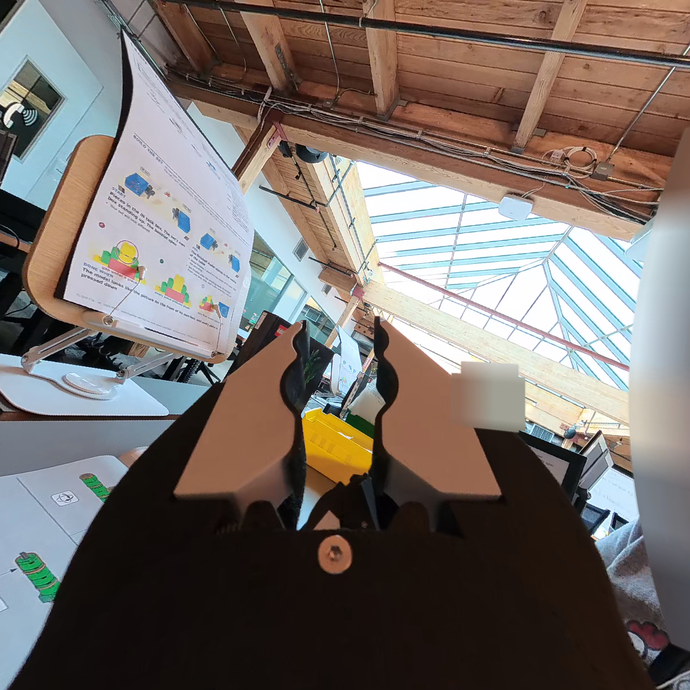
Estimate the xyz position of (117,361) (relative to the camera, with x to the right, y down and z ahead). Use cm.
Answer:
(-202.3, 15.7, 263.1)

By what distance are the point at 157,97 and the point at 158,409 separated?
496mm

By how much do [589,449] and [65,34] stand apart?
5.268 meters

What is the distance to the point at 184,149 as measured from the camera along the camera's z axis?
466 millimetres

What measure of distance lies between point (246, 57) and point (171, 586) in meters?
4.729

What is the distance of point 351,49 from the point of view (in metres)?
2.665

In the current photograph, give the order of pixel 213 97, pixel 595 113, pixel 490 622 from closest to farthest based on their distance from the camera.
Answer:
pixel 490 622 < pixel 595 113 < pixel 213 97

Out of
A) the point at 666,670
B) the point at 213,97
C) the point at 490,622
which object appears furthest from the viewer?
the point at 213,97

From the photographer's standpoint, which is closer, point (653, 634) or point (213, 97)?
point (653, 634)

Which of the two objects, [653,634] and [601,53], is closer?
[653,634]

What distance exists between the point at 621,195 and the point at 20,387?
322.1 cm

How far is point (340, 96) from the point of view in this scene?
9.856 feet

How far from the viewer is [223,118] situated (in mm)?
3604

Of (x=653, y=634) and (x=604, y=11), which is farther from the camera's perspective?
(x=604, y=11)

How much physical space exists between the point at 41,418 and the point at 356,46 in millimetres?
3537

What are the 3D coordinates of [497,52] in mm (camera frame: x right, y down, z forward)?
(1085, -2081, 2141)

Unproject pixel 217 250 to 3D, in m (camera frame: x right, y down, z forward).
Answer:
(-0.231, -0.171, 0.541)

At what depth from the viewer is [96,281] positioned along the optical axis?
1.168 feet

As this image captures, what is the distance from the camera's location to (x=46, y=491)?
0.870ft

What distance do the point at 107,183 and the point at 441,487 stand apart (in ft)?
1.580

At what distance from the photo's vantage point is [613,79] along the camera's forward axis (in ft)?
6.439

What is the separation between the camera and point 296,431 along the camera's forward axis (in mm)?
77

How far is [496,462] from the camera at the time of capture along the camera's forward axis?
69 mm
